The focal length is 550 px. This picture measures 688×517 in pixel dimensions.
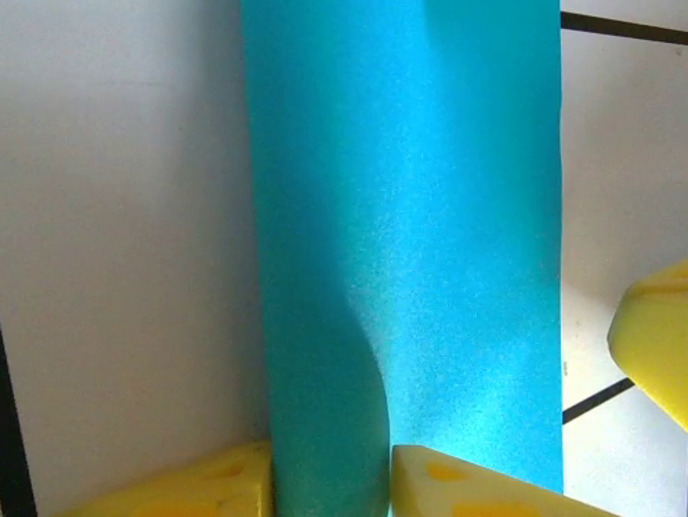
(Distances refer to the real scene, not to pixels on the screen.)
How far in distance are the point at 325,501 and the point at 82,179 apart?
57mm

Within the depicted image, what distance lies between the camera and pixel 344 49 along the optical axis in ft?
0.242

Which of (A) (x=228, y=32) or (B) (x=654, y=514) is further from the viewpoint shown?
(B) (x=654, y=514)

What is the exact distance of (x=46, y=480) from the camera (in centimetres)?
7.3

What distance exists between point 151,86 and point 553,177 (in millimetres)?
94

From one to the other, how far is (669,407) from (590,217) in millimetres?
57

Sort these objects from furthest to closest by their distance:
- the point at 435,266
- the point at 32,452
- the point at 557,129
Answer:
the point at 557,129
the point at 435,266
the point at 32,452

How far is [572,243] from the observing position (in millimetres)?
142

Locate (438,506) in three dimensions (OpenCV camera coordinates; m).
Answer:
(0.012, 0.032, 0.069)

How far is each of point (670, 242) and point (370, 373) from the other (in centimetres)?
13.7

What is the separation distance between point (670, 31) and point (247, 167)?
0.145m

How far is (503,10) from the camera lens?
0.112m

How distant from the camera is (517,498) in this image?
0.071 meters

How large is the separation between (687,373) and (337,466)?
0.069m

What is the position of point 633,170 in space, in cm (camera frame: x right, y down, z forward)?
(8.2, -2.5, 15.7)

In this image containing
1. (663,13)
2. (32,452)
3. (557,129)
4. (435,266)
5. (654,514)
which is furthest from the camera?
(654,514)

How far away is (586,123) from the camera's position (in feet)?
0.466

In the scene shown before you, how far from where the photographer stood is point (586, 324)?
0.149 m

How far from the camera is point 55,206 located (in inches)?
2.82

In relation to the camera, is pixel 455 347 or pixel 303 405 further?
pixel 455 347

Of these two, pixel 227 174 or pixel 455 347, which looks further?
pixel 455 347

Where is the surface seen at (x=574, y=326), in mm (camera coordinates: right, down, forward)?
(61, 18, 146)

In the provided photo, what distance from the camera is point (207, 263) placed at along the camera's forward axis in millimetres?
85
